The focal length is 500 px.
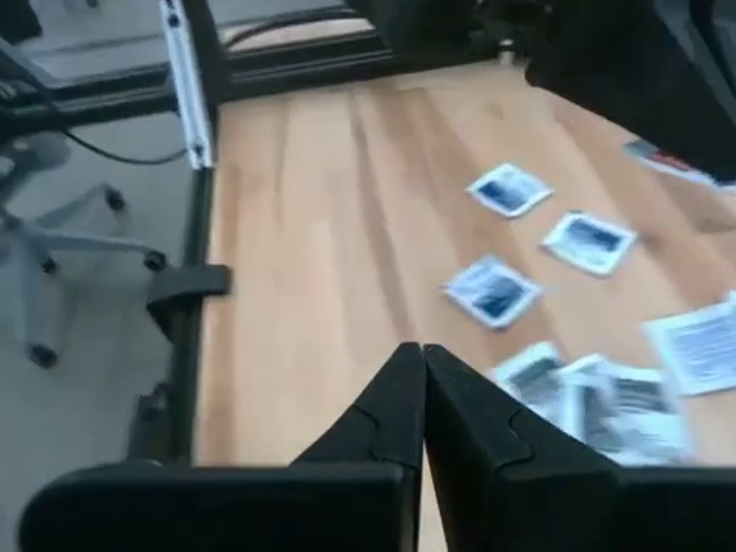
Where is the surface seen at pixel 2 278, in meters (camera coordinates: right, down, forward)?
(-1.148, 0.007, 1.568)

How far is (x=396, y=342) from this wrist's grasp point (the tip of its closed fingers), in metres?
0.218

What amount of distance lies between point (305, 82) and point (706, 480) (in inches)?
21.76

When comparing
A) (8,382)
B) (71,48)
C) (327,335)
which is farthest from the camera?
(71,48)

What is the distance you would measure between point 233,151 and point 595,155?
32.8cm

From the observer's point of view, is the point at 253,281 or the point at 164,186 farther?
the point at 164,186

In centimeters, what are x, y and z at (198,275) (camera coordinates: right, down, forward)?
(-12.4, -0.1, 36.7)

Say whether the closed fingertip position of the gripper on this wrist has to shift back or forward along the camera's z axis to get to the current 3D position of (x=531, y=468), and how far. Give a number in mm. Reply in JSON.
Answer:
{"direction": "back", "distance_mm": 52}

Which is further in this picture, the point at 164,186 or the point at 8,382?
the point at 164,186

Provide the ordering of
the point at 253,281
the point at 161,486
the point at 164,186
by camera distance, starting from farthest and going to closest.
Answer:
the point at 164,186
the point at 253,281
the point at 161,486

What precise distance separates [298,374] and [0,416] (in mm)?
1320

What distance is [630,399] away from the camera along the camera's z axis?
26.9 cm

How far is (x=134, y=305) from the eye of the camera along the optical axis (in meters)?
1.438

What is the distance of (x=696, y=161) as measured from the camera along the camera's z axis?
0.511 ft

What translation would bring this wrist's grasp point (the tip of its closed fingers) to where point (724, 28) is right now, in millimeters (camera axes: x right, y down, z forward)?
(106, -101, 54)

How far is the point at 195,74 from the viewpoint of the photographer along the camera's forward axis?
1.500 feet

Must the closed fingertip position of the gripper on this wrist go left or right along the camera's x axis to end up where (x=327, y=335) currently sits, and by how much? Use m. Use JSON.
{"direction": "left", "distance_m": 0.039}

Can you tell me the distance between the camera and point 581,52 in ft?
0.572

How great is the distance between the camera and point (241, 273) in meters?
0.379

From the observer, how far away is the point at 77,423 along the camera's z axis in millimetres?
1220

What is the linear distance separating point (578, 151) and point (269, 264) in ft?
0.917

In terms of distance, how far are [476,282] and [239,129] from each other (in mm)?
296

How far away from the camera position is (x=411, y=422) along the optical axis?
0.229 feet

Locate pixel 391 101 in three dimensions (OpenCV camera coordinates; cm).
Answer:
(2.4, -17.6, 50.6)

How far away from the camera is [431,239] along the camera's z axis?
1.246 feet

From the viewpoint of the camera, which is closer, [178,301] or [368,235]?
[178,301]

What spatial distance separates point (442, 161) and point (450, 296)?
0.148m
